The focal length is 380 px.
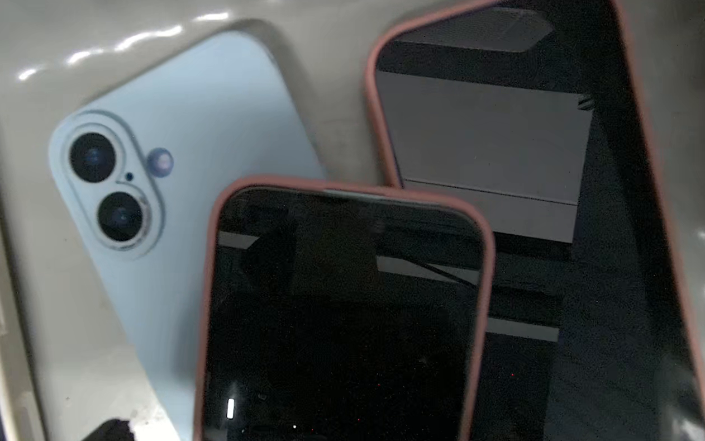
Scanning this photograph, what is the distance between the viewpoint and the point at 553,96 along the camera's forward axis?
0.12 meters

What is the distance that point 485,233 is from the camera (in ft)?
0.33

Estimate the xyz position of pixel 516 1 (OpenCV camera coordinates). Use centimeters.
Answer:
(4.6, -5.8, 11.3)

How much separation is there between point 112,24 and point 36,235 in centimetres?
6.7

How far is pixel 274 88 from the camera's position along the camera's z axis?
0.362ft

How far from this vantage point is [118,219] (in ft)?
0.35

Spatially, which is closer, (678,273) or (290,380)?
(290,380)

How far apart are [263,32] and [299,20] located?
0.01 meters

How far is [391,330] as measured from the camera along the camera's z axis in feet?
0.33

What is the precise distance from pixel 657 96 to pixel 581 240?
44 millimetres

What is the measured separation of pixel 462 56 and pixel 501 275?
6.1cm

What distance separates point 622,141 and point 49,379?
0.627 ft

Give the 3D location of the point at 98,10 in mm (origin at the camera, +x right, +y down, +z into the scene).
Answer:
(-70, -54, 97)

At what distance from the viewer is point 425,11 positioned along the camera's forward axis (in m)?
0.11

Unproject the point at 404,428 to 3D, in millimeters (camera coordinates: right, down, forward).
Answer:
(13, 51, 100)

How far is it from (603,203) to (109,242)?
14.8 cm

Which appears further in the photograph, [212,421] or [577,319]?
[577,319]

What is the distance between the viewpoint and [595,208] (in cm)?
11.9

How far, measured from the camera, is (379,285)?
0.325 ft

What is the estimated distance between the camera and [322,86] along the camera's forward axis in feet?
0.38
